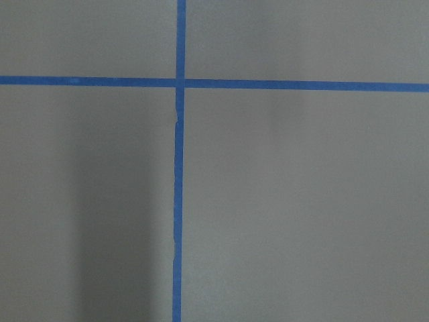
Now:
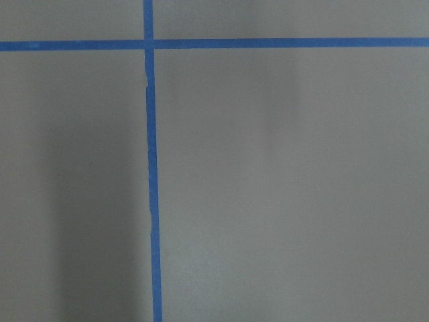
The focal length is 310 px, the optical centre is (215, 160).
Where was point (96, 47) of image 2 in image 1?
[132, 84]
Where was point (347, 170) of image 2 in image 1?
[359, 204]
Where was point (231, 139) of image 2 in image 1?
[252, 172]
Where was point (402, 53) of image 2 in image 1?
[412, 97]
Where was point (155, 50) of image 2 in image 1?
[185, 89]
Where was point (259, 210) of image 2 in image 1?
[276, 240]
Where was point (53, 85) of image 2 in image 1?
[90, 117]
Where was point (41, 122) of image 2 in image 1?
[78, 151]
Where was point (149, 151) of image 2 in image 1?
[175, 181]
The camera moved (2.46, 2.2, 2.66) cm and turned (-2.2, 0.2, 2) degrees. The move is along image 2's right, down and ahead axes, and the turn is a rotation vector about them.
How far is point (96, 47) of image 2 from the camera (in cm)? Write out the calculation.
In image 1: (132, 84)
Lens distortion: small
Without the rotation = (132, 84) rotated by (2.2, -0.2, -2) degrees = (127, 74)
Disparity in x = 127 - 96 = 31 px
Pixels from centre = 127 - 215 = -88 px
Depth = (focal length * move right - pixels from centre * move ahead) / disparity = (310 * 2.46 - (-88) * 2.66) / 31 = (762.6 - (-234.08)) / 31 = 996.68 / 31 = 32.2 cm
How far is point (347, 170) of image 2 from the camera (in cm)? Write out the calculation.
In image 1: (359, 204)
Lens distortion: small
Without the rotation = (359, 204) rotated by (2.2, -0.2, -2) degrees = (358, 187)
Disparity in y = 187 - 170 = 17 px
Pixels from centre = 187 - 160 = 27 px
Depth = (focal length * move down - pixels from centre * move ahead) / disparity = (310 * 2.2 - 27 * 2.66) / 17 = (682 - 71.82) / 17 = 610.18 / 17 = 35.9 cm
